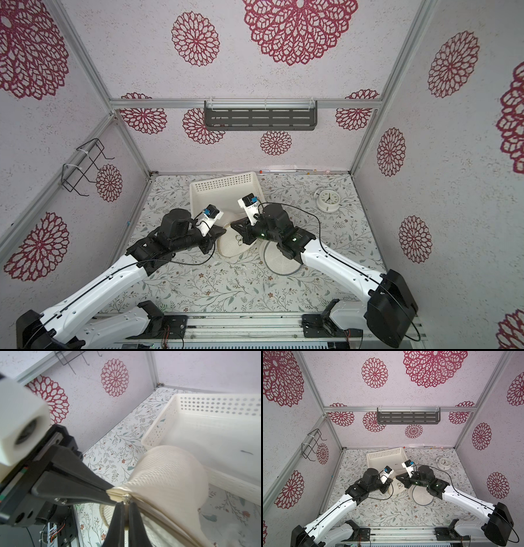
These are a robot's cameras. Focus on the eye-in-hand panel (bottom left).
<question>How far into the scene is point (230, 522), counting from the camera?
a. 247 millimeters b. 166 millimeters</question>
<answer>a.</answer>
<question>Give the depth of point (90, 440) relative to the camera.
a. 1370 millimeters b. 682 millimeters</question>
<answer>b.</answer>
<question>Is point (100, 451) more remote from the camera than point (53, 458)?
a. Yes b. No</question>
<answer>a.</answer>
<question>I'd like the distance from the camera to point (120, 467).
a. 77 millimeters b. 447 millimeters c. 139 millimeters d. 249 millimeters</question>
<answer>b.</answer>
